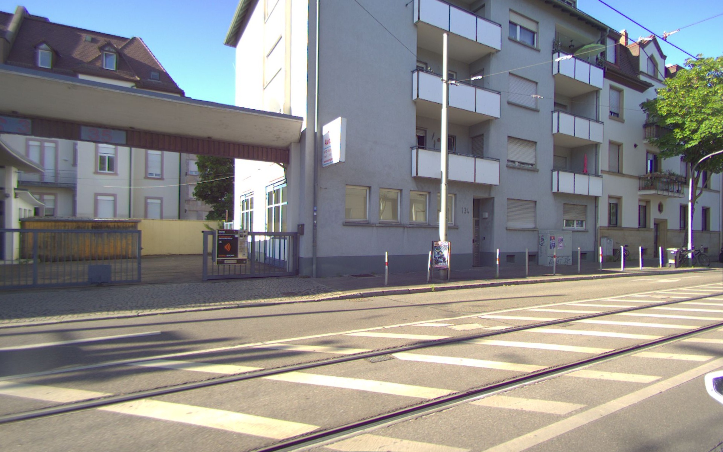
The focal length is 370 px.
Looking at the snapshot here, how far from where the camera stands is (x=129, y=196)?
96.3ft

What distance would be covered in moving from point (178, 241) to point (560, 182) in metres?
22.5

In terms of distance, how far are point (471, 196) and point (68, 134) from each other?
1469 centimetres

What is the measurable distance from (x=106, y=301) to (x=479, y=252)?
1434 cm

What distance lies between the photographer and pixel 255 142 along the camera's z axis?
12115 millimetres

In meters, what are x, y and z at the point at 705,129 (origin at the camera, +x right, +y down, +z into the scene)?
(17.47, -4.90, 19.00)

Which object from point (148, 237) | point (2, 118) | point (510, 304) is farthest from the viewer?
point (148, 237)

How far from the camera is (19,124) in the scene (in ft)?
30.1

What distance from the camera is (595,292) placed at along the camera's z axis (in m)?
9.88

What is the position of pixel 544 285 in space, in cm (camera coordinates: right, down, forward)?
(563, 171, 1160)

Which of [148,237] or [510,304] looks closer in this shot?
[510,304]

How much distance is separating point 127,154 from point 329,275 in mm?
25365

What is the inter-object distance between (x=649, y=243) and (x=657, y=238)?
1.80 meters

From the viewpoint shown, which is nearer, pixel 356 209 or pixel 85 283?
pixel 85 283

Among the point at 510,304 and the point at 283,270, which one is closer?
the point at 510,304

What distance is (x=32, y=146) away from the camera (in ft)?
93.0

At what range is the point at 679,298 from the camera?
348 inches

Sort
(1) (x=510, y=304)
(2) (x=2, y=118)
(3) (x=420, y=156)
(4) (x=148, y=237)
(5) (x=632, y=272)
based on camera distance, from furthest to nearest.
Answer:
(4) (x=148, y=237) > (5) (x=632, y=272) > (3) (x=420, y=156) > (2) (x=2, y=118) > (1) (x=510, y=304)

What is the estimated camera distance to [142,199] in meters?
30.7

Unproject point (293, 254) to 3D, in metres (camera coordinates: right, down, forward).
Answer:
(-2.37, 0.84, 12.50)

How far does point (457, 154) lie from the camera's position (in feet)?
49.5

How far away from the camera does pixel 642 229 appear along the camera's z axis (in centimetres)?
2372

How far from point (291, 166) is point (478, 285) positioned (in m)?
7.16
